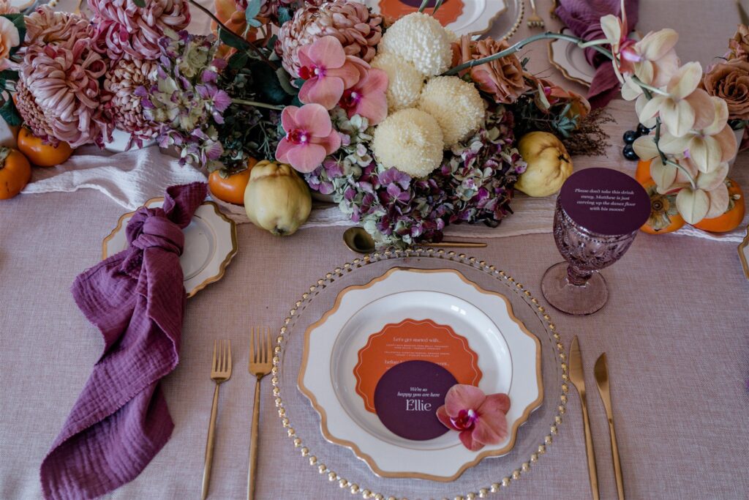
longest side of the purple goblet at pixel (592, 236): 15 cm
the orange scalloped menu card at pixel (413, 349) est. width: 12 cm
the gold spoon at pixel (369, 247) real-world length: 18 cm
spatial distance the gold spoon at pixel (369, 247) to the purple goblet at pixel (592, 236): 27 cm
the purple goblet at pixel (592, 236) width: 8 cm
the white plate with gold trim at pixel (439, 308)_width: 26 cm
